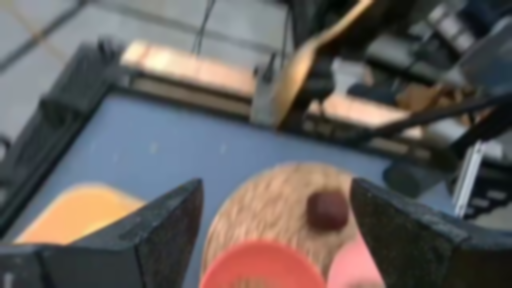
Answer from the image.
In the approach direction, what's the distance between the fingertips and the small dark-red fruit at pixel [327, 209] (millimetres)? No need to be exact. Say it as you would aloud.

Two hundred eleven millimetres.

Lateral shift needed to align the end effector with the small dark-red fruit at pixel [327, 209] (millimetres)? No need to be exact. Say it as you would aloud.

Eighty-five millimetres right.

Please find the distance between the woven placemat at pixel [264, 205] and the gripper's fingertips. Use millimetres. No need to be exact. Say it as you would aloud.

Three hundred nineteen millimetres.

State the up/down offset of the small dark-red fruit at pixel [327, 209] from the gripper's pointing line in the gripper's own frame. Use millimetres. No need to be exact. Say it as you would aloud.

One hundred forty-eight millimetres down.

